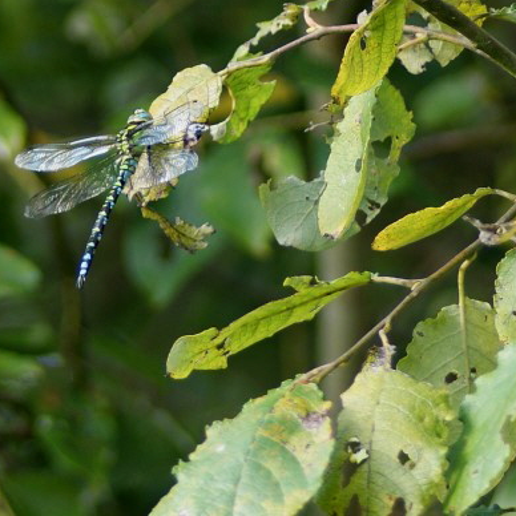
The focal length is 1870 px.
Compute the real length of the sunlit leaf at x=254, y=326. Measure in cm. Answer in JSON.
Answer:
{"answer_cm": 8.3}
